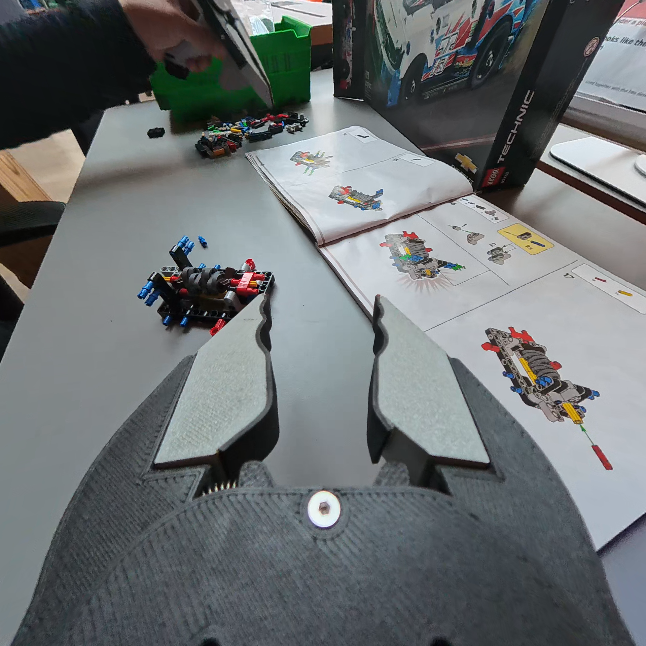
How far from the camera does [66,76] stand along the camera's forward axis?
0.33 meters

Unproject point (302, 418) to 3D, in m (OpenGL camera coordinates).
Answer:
(-0.013, -0.061, -0.173)

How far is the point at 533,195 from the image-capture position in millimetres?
301

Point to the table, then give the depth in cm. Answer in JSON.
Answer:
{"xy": [146, 195], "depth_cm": 36.3}

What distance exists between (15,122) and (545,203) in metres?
0.64

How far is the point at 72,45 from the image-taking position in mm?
322

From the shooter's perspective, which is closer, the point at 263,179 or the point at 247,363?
the point at 247,363

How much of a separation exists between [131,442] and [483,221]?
0.32 m

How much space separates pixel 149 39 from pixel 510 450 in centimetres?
55.0

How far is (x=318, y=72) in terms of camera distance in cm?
68.2

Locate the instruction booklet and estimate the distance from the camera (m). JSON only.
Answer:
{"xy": [391, 181], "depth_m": 0.325}

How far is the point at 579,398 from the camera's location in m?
0.16

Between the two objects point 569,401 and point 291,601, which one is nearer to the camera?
point 291,601

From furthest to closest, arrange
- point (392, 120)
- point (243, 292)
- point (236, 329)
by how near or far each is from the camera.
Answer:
point (392, 120) → point (243, 292) → point (236, 329)

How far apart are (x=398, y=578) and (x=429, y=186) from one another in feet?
1.11

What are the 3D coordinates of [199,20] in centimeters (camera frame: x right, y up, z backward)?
(-16.1, 39.3, -35.2)

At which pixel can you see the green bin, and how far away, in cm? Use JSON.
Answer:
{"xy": [290, 70], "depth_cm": 50.1}

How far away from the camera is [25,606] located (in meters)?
0.13

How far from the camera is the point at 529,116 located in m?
0.25

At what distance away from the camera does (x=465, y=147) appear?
0.31 meters
